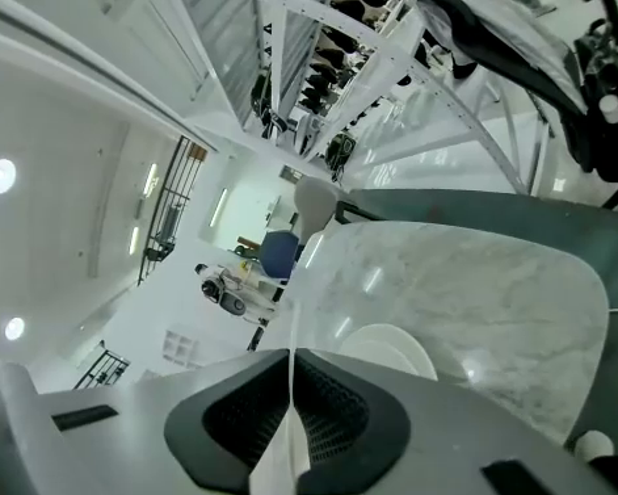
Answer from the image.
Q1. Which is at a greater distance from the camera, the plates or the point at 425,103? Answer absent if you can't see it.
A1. The point at 425,103

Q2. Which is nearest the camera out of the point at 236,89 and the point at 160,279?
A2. The point at 236,89

